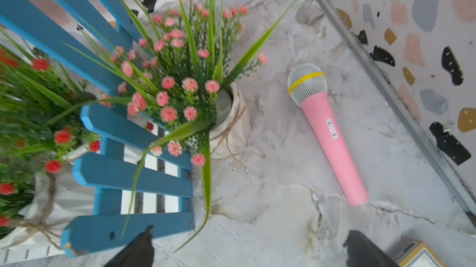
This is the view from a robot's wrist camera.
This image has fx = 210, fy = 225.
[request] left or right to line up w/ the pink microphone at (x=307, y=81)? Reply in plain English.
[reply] For the pink microphone at (x=307, y=81), it's right.
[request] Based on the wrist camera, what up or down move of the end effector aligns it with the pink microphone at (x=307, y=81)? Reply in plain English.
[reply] It's 1.7 cm up.
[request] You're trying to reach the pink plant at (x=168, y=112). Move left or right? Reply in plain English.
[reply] It's left for the pink plant at (x=168, y=112).
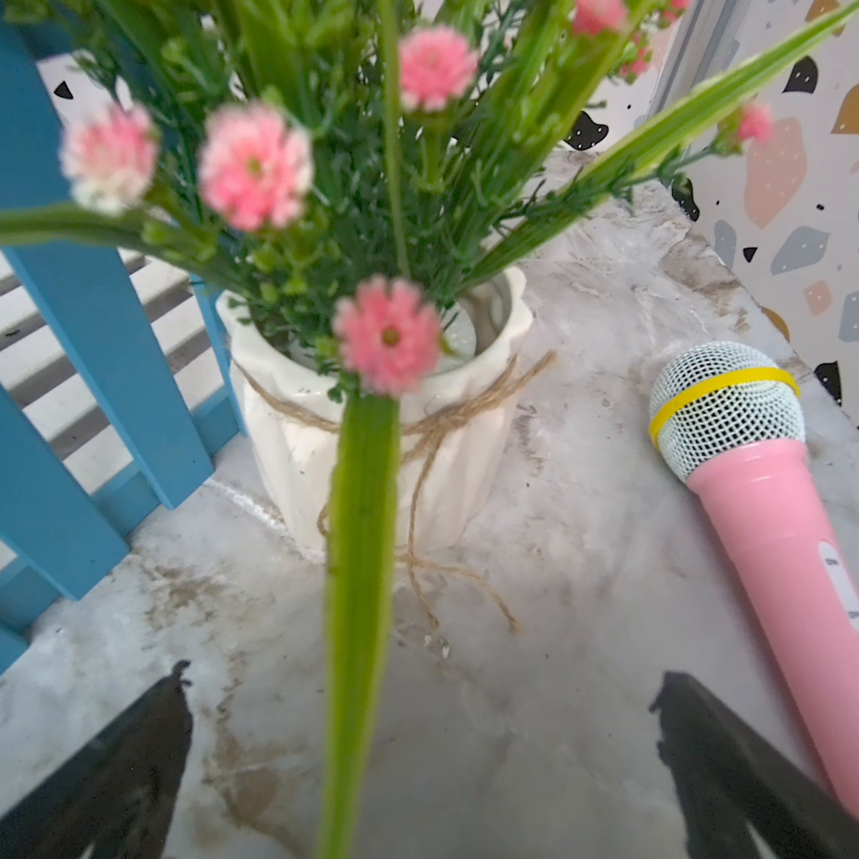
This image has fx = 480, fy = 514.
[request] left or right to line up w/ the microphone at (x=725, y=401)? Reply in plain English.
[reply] For the microphone at (x=725, y=401), it's right.
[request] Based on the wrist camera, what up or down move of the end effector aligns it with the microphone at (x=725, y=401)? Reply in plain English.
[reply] It's 1.9 cm up.
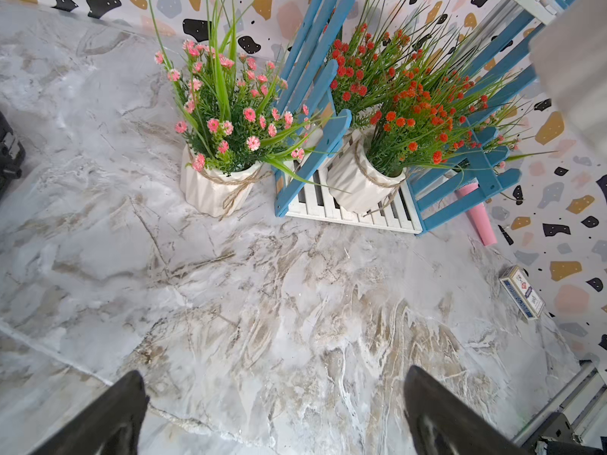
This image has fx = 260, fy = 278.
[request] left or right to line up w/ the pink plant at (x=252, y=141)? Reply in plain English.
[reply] For the pink plant at (x=252, y=141), it's left.
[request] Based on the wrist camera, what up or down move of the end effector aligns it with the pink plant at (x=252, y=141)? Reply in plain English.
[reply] It's 5.9 cm up.
